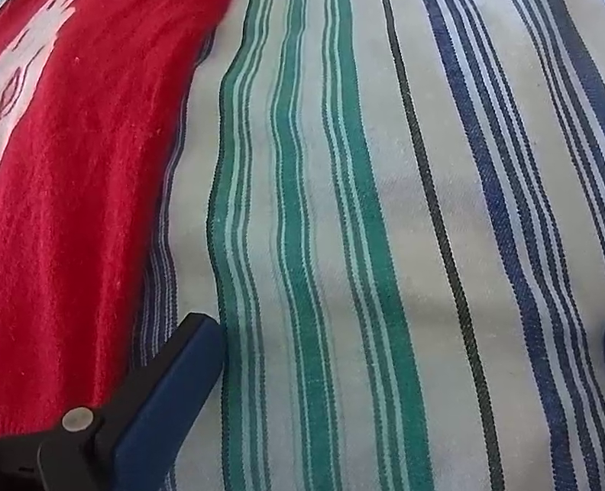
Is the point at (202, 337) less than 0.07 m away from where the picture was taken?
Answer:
no
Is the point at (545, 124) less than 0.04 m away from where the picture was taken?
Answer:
no
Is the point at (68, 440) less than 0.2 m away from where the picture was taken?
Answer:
yes
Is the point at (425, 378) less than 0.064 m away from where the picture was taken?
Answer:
no
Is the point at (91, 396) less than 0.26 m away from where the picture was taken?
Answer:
yes
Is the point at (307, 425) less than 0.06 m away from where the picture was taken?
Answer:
no
